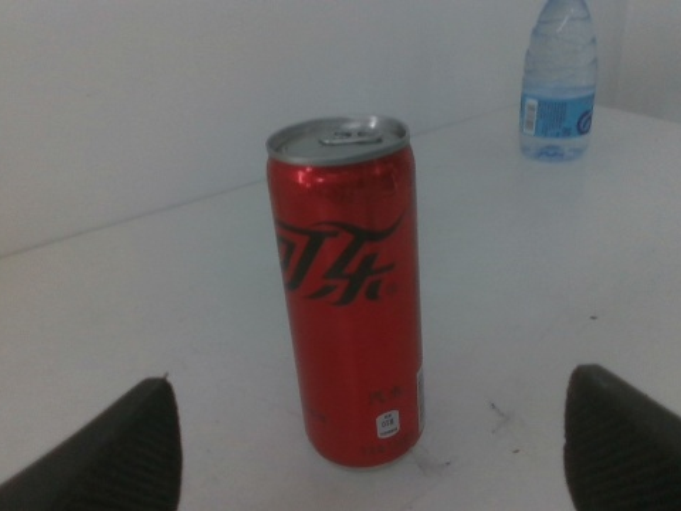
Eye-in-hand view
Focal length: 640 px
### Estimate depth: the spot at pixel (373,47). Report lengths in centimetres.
62.7 cm

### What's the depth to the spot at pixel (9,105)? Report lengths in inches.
18.6 in

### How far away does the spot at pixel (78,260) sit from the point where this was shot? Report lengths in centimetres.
50.1 cm

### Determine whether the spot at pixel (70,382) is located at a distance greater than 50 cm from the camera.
no

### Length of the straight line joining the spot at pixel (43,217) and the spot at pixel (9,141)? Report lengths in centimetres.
6.6 cm

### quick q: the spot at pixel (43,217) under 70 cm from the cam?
yes

